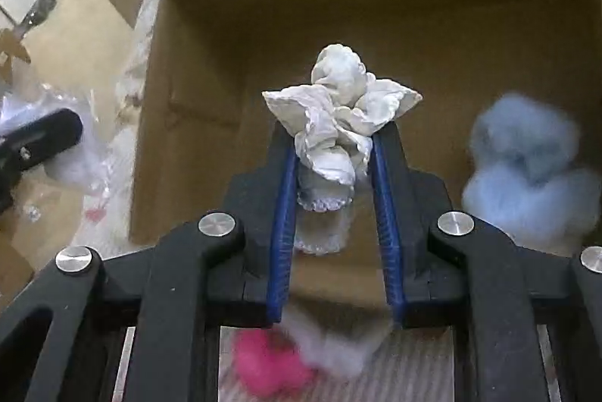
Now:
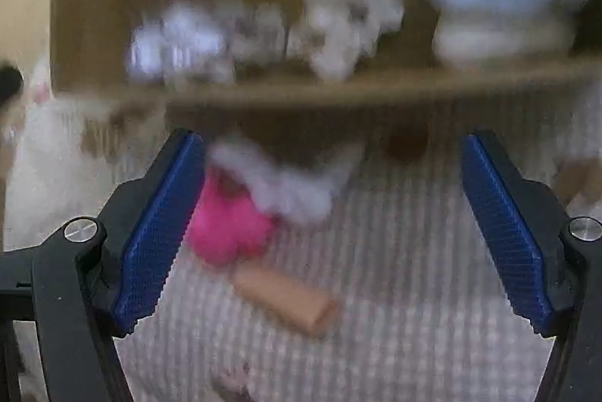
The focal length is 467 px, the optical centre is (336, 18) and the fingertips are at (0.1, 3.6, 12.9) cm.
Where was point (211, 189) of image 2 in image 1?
[262, 339]
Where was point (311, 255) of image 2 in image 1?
[342, 401]
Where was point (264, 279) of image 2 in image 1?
out of view
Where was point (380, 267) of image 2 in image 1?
out of view
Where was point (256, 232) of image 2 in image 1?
[297, 379]
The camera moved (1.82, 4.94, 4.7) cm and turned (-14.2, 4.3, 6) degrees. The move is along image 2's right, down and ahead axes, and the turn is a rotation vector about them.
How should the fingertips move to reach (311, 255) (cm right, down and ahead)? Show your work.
In image 1: (342, 401)
Lens distortion: too large to triangulate
Estimated depth ≈ 20.4 cm
Right of the camera ≈ -1.2 cm
Down from the camera ≈ 11.4 cm
Offset = (right, down, depth) - fingertips = (-1.2, 11.4, 20.4) - (0.1, 3.6, 12.9) = (-1.3, 7.8, 7.5) cm
Between the fingers? no
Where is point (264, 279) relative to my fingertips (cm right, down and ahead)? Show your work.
In image 1: out of view, so can't triangulate
Estimated depth ≈ 18.7 cm
Right of the camera ≈ -3.3 cm
Down from the camera ≈ 11.8 cm
Offset = (right, down, depth) - fingertips = (-3.3, 11.8, 18.7) - (0.1, 3.6, 12.9) = (-3.4, 8.2, 5.8) cm
Between the fingers? no
